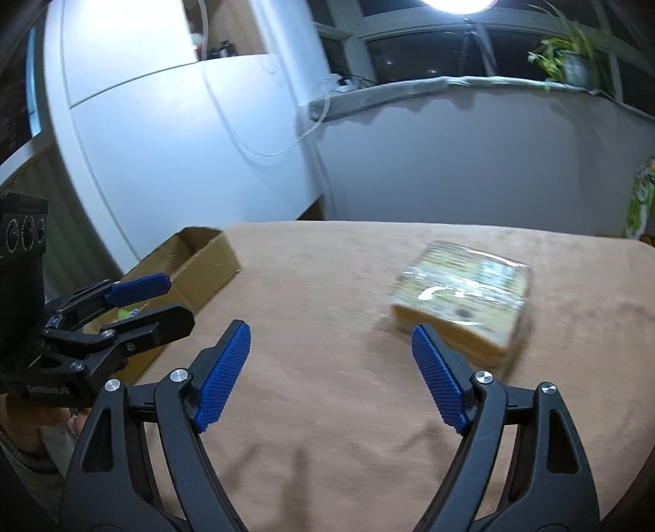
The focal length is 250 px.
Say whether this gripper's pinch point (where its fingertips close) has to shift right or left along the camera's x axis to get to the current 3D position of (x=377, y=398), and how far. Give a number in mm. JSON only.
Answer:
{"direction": "right", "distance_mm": 33}

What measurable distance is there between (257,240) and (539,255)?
1.330 ft

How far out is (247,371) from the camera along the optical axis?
0.659ft

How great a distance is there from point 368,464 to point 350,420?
36mm

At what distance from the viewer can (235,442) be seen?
14.4 cm

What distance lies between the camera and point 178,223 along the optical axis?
1.430 ft

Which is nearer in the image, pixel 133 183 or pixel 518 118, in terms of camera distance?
pixel 133 183

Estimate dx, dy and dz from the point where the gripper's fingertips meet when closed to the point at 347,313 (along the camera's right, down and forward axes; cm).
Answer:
(1.7, 1.4, 10.1)

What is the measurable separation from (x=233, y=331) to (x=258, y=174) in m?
0.587

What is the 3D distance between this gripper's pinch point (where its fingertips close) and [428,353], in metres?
0.054

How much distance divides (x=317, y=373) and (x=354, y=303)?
79mm

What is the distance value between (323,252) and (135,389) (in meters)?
0.276

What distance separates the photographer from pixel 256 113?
0.569m

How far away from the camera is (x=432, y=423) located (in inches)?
5.00

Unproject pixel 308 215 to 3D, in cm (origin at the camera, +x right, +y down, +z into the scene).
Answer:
(-7.0, -15.4, 88.7)

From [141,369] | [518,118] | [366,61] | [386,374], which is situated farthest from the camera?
[366,61]

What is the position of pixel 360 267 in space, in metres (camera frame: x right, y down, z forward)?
(0.036, 0.009, 0.280)

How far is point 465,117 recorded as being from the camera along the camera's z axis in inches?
19.81

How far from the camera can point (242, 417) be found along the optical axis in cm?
16.3

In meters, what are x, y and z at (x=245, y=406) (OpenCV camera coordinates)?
(-0.067, 0.119, 0.171)

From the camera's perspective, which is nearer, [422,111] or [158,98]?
[158,98]

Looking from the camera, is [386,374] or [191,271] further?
[191,271]

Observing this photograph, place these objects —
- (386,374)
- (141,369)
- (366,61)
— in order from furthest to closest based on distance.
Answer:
(366,61) → (141,369) → (386,374)

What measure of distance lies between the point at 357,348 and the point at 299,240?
0.209m

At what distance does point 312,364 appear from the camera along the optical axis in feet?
0.636

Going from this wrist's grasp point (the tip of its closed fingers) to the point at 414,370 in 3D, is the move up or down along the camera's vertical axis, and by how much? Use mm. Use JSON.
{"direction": "down", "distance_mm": 45}

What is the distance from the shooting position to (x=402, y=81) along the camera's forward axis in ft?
1.735
